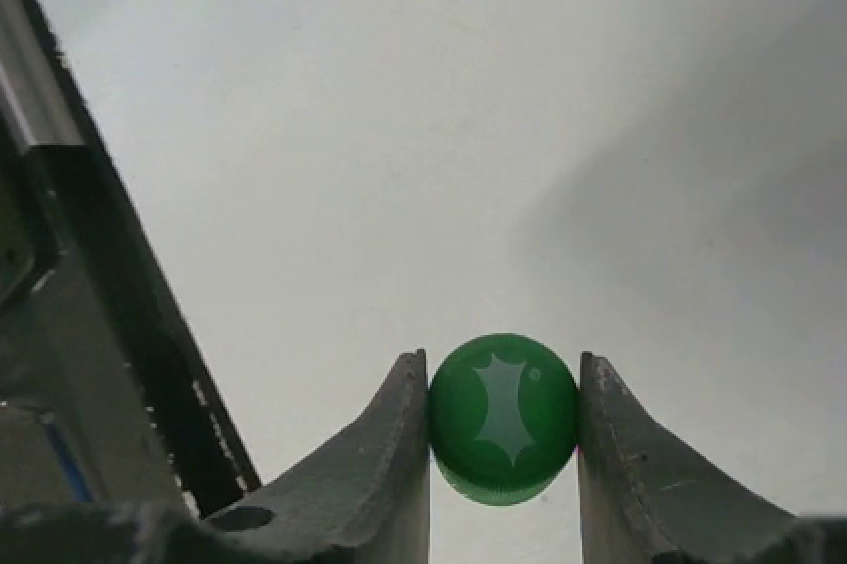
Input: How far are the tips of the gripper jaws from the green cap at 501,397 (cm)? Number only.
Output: 1.8
